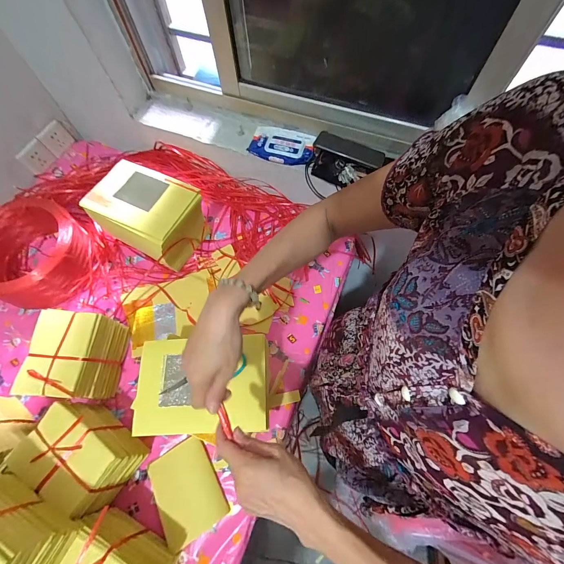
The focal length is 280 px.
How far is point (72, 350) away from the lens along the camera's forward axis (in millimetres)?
555

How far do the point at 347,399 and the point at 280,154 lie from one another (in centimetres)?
58.2

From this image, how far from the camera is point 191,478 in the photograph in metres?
0.572

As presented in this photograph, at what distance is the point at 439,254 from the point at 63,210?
2.821ft

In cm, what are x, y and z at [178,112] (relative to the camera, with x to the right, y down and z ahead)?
(-30.6, -50.1, 84.0)

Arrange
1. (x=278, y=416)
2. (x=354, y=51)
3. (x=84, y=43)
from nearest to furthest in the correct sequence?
(x=278, y=416), (x=84, y=43), (x=354, y=51)

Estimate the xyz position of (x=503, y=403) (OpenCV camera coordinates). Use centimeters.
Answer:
(14.1, 7.7, 18.0)

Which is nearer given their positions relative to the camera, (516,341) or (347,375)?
(516,341)

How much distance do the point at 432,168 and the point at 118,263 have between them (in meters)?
0.790

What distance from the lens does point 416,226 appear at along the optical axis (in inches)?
12.44

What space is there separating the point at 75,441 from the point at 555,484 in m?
0.640

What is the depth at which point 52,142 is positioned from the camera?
0.928 m

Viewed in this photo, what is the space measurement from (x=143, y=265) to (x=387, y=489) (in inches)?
28.65

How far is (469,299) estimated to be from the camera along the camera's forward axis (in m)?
0.209

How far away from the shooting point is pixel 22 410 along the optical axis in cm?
62.2

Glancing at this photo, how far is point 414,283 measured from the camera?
9.85 inches

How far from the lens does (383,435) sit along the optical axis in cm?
31.4

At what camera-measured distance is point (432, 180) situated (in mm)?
259

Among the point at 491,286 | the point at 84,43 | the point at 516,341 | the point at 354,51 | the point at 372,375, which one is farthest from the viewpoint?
the point at 354,51

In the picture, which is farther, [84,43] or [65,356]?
[84,43]

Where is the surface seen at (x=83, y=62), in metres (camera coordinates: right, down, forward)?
(-0.507, -0.560, 0.724)

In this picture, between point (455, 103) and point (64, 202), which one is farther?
point (64, 202)

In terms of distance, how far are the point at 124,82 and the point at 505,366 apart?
3.318 feet
